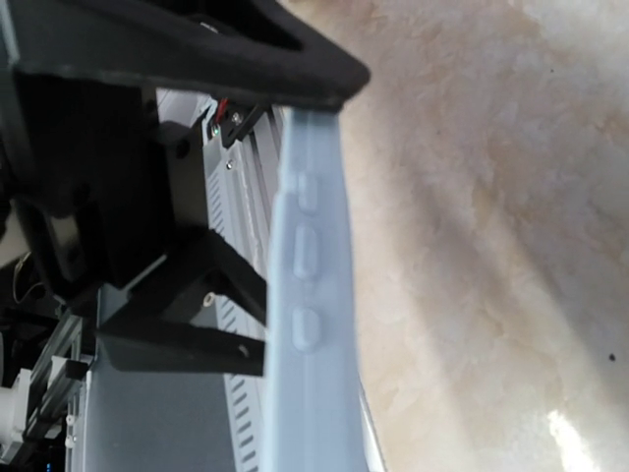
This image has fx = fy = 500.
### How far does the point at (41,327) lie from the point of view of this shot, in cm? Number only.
324.5

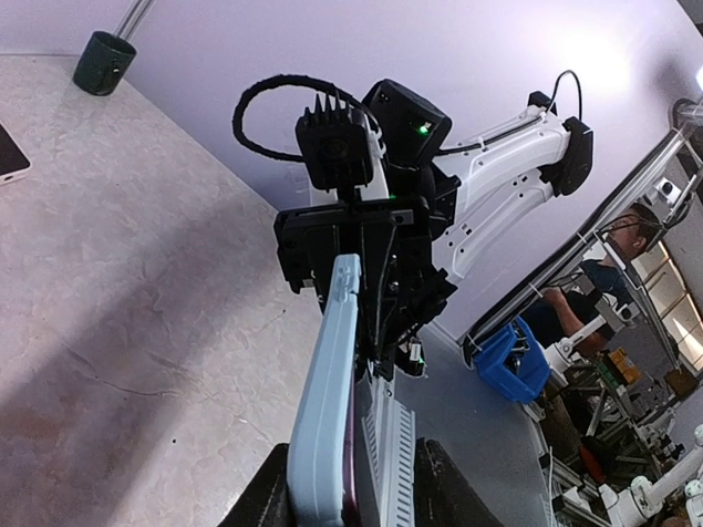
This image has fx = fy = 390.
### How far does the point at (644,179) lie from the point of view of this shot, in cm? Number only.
63.2

